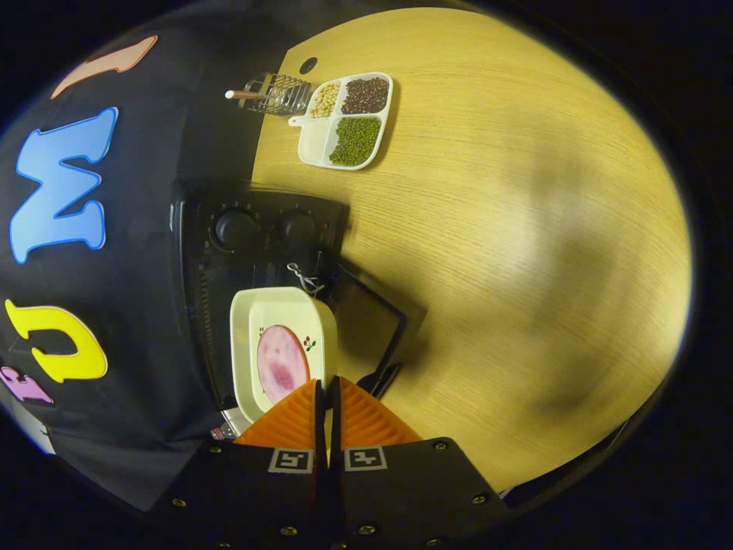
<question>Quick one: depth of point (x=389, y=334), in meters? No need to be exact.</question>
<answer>0.23</answer>
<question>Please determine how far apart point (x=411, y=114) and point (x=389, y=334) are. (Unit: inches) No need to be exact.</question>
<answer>10</answer>
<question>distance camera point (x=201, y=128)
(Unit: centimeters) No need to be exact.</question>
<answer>32</answer>
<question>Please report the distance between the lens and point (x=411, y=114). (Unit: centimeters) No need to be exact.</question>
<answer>21</answer>
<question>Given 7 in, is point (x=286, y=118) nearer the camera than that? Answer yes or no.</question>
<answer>No.</answer>
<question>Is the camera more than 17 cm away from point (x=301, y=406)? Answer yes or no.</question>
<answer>No.</answer>
